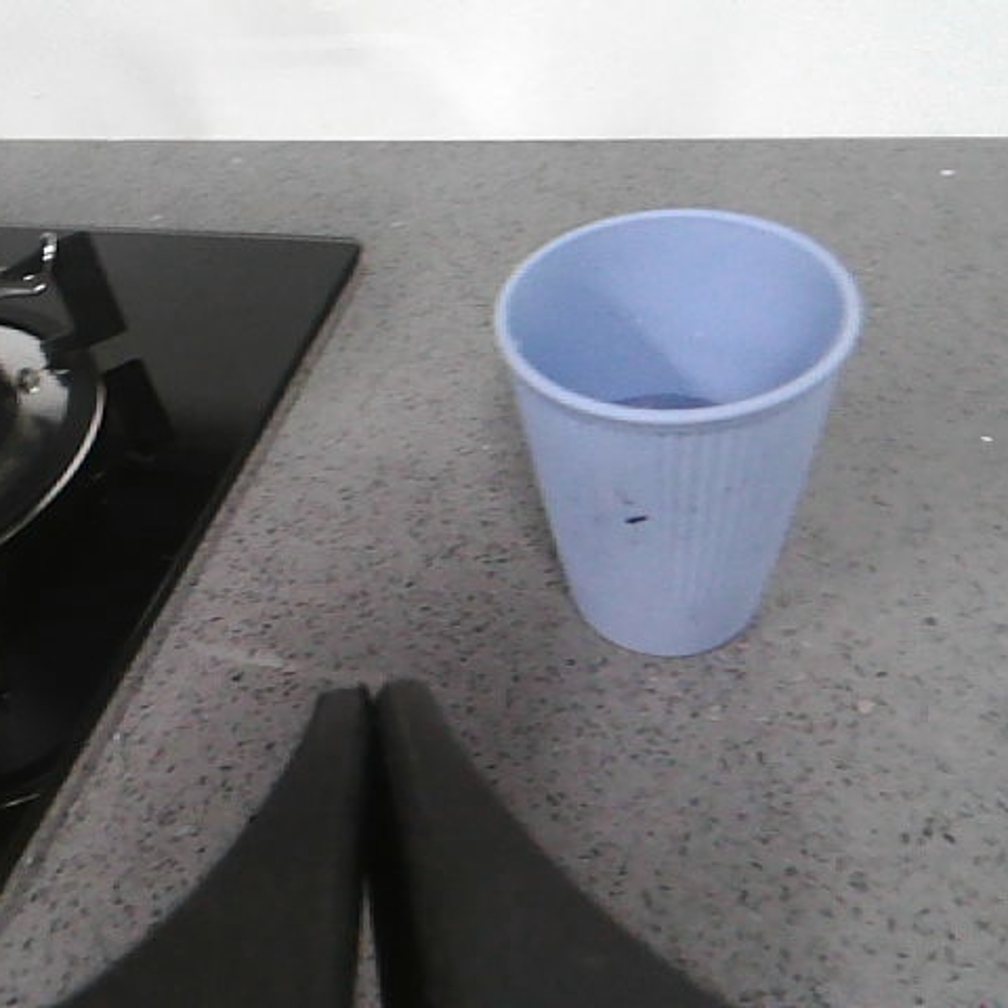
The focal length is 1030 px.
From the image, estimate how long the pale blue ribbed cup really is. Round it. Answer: 12 cm
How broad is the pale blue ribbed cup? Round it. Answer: 8 cm
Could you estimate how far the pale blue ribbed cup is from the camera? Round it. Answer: 29 cm
